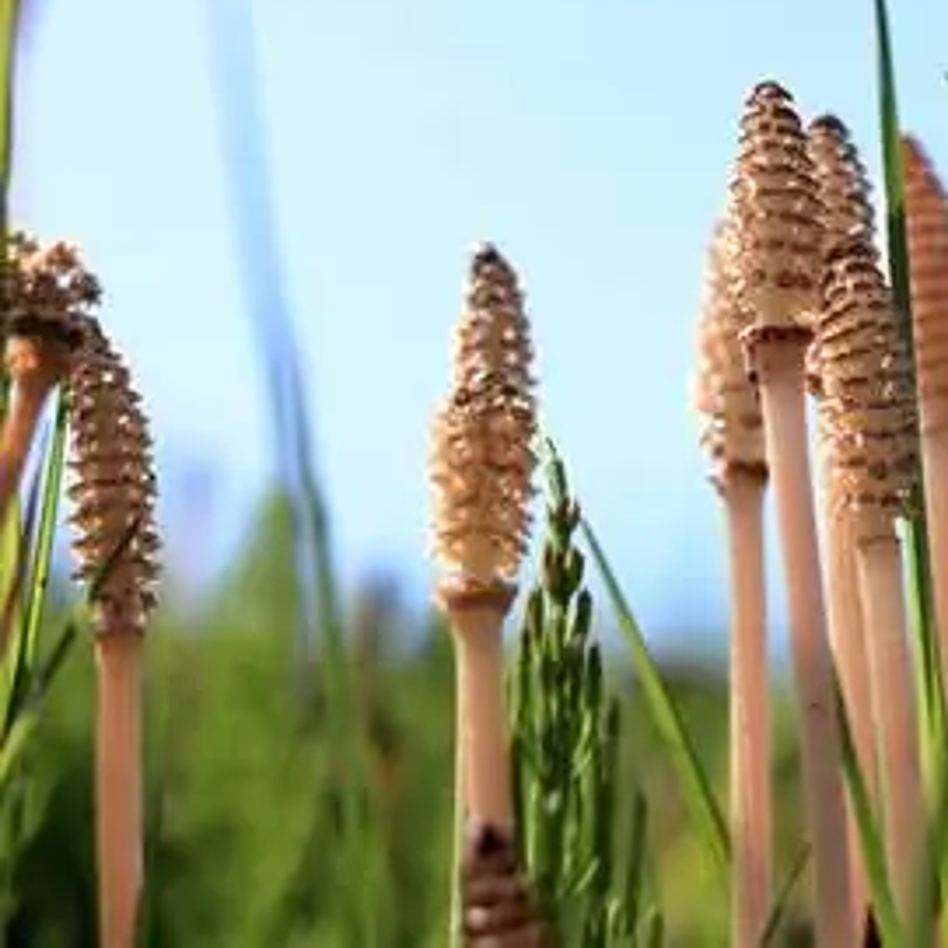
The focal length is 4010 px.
### Length of the brown spore cone @ (487, 435) (longest side)?
I'd guess 0.034 m.

### How wide is the green leaf @ (662, 711) from the gripper's point of view?
About 0.003 m, judging by the image.

### How wide should I open the fingers to get around the brown spore cone @ (487, 435)?
Somewhere near 0.010 m.

